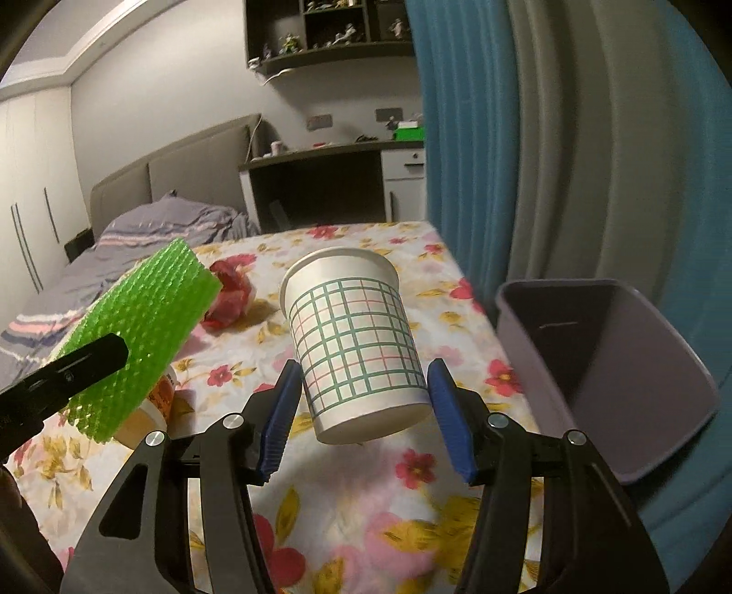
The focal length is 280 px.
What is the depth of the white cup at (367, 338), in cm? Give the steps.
Actual size ~ 5.0 cm
Endpoints: (298, 357), (409, 328)
Size in pixels = sqrt((409 - 298)**2 + (357 - 328)**2) = 115 px
Depth = focal length * actual size / size in pixels = 280 * 5.0 / 115 = 12.2 cm
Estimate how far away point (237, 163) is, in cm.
144.1
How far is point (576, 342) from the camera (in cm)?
31.2
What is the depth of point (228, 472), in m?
0.055
